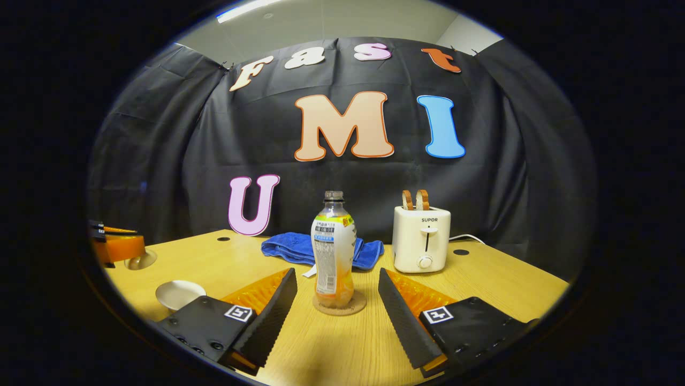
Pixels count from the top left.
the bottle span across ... 5.7 cm
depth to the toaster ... 34.0 cm
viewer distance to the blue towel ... 49.6 cm
